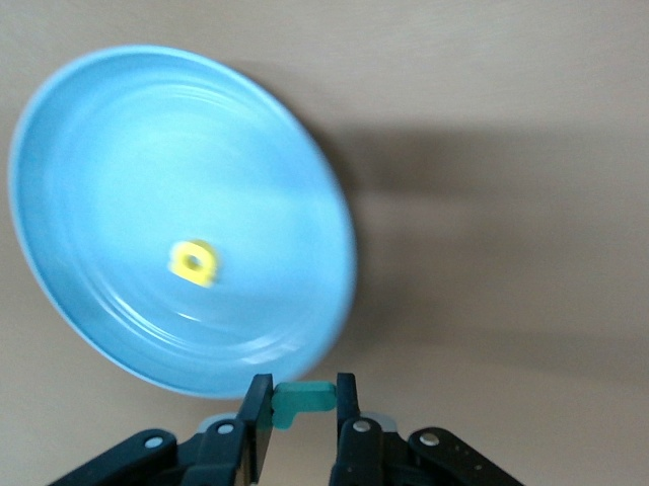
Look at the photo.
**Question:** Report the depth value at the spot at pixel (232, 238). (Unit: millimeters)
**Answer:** Somewhere near 226 millimeters.

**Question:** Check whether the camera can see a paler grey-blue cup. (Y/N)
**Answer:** N

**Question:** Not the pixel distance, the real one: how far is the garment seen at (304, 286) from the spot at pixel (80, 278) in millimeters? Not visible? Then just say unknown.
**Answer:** unknown

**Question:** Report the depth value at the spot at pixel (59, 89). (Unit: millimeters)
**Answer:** It's 196 millimeters away.

